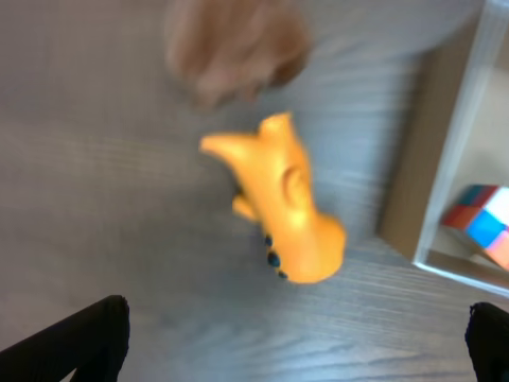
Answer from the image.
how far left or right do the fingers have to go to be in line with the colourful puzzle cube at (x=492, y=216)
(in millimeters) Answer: right by 155 mm
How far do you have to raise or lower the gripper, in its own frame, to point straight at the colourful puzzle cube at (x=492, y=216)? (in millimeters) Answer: down by 68 mm
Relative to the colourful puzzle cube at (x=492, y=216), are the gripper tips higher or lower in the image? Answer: lower
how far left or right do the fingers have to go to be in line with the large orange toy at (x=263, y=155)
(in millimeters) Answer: left by 28 mm
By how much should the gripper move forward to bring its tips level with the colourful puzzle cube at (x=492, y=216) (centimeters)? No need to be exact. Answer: about 17 cm
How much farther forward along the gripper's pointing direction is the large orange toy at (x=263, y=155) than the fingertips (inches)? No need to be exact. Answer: about 7 in
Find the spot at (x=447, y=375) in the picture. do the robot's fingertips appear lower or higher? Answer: higher
